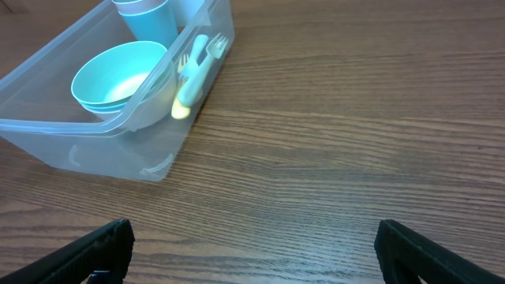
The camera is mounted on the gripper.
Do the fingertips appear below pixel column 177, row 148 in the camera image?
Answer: yes
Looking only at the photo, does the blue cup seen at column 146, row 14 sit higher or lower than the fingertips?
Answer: higher
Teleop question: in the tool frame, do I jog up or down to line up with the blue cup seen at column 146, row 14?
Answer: up
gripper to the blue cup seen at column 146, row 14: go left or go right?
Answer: left
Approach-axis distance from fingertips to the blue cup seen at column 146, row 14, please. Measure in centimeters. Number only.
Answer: 32.5
